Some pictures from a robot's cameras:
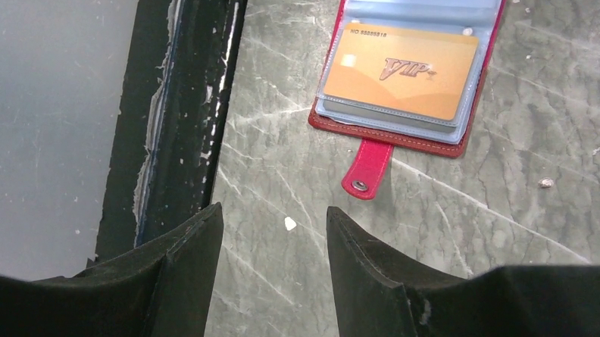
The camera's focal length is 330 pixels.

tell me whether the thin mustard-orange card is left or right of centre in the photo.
right
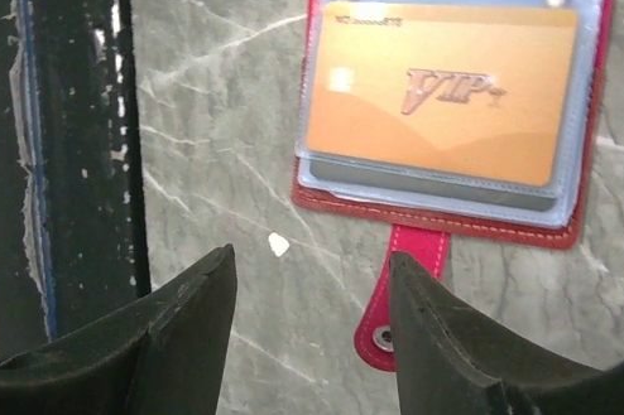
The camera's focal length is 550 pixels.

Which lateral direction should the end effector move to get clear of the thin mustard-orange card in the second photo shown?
left
